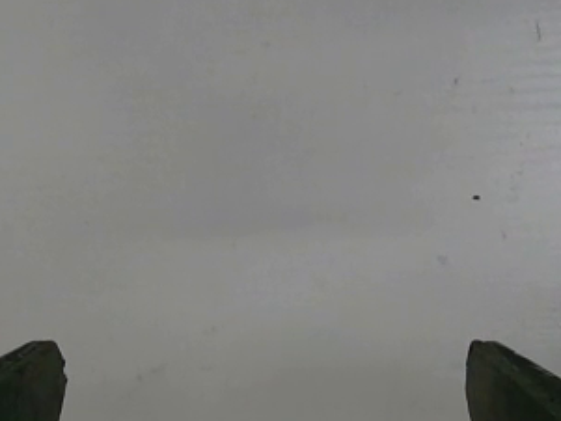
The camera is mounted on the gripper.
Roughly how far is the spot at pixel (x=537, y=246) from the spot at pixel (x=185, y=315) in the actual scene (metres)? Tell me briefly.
It comes to 0.146m.

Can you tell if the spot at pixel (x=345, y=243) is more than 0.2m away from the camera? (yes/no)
Yes

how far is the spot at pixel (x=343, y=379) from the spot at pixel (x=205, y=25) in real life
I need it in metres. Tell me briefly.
I get 0.156m.

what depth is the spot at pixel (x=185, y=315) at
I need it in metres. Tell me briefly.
Somewhere near 0.309m.

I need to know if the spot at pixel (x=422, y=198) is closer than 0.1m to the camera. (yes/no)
No

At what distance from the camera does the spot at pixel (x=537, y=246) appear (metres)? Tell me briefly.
It's about 0.275m away.

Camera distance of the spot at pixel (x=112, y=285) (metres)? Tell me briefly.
It's 0.318m away.

